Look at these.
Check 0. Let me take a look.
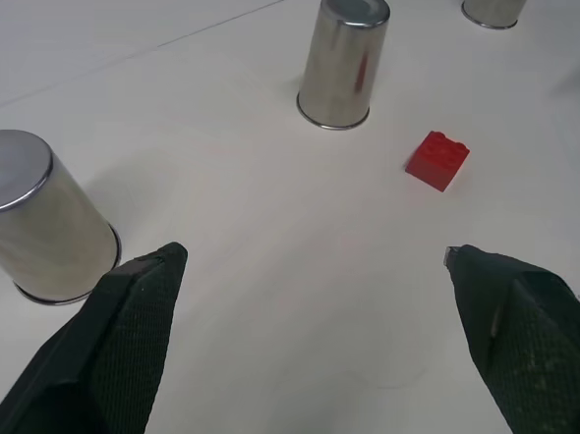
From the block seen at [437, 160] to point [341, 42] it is 10.2 cm.
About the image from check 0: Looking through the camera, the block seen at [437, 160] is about 26.8 cm away.
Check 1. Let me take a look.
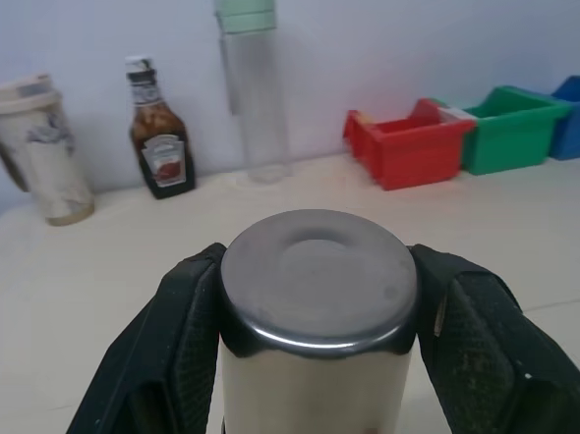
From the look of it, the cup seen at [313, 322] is 7.6 cm from the camera.
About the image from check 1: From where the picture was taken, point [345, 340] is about 7.3 cm away.
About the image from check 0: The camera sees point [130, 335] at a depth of 6.7 cm.
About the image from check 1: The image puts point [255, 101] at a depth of 52.3 cm.
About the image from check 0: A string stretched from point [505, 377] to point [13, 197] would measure 18.0 cm.
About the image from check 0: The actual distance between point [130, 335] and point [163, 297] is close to 1.8 cm.
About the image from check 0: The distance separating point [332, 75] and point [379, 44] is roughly 3.7 cm.
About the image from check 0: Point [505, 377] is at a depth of 7.4 cm.
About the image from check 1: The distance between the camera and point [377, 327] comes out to 7.5 cm.
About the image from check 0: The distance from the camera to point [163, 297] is 8.4 cm.
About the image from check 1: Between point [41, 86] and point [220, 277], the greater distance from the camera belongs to point [41, 86].
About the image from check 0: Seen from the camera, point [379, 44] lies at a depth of 26.5 cm.
